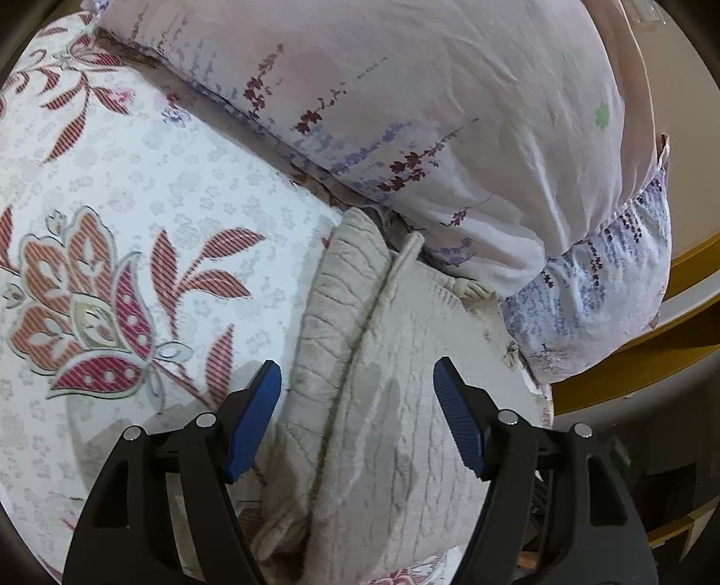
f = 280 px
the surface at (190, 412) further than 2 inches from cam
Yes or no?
yes
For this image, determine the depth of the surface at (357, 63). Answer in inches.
around 4.0 inches
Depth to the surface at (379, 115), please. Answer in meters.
around 0.126 meters
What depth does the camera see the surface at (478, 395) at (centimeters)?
around 8.7 centimeters
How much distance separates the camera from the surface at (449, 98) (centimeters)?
around 11.3 centimeters
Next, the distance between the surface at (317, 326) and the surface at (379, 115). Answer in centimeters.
around 11.5 centimeters
